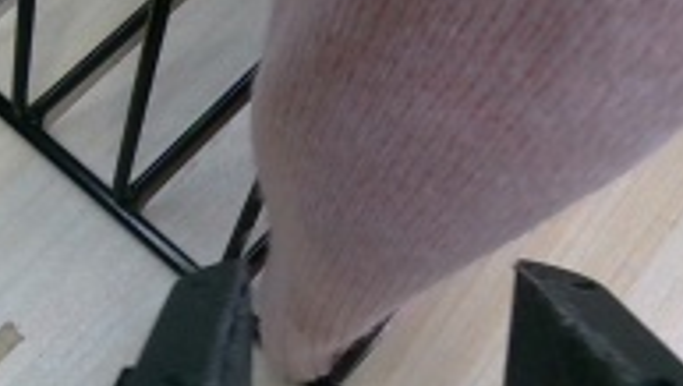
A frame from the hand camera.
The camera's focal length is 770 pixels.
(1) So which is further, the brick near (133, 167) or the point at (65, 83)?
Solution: I can't tell, because I don't see any brick.
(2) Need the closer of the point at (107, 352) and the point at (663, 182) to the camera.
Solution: The point at (107, 352)
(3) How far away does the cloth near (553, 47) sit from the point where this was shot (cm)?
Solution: Around 6.9 centimetres
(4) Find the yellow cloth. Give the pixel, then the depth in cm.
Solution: I can't see the yellow cloth here.
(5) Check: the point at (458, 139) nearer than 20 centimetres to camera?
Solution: Yes
